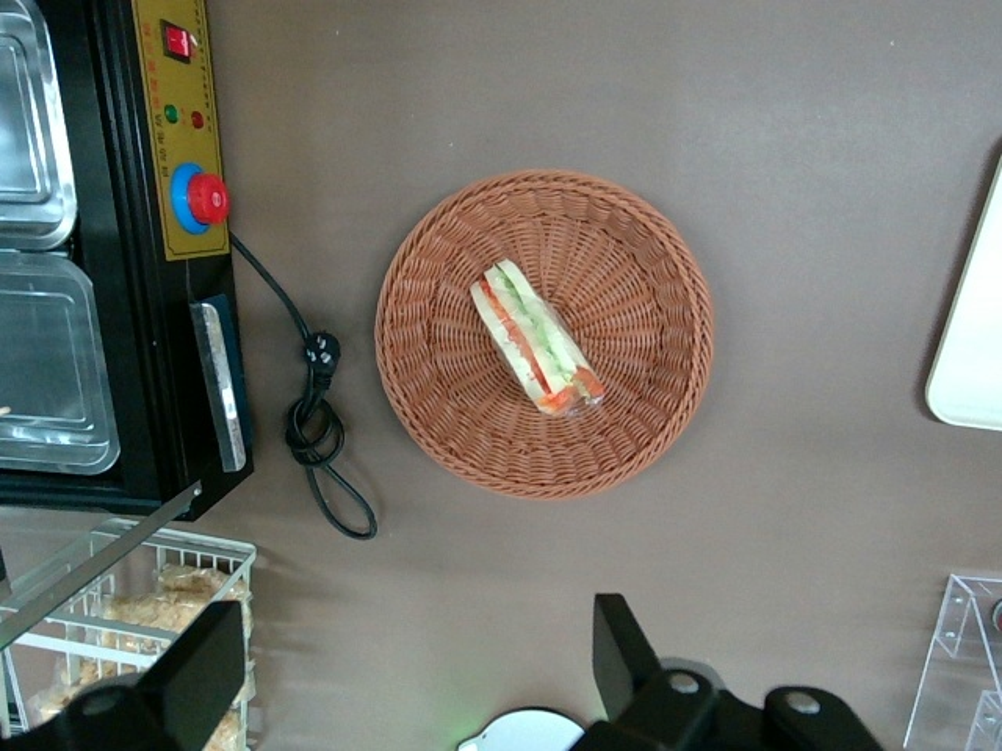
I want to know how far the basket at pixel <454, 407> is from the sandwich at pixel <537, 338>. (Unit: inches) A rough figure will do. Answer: ~6 in.
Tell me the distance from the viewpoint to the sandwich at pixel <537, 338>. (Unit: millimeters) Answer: ~484 mm.
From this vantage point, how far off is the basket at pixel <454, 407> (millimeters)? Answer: ~592 mm.
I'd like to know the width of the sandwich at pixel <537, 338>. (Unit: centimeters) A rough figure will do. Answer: ~5 cm.
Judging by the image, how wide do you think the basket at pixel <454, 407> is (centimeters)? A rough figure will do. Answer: ~29 cm.
